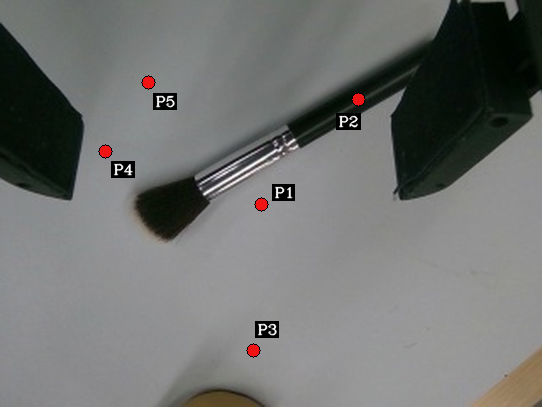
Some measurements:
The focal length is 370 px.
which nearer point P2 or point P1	point P2
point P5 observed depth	5.8 in
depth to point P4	6.2 in
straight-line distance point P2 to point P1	2.6 in
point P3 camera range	8.6 in
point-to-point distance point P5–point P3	6.2 in
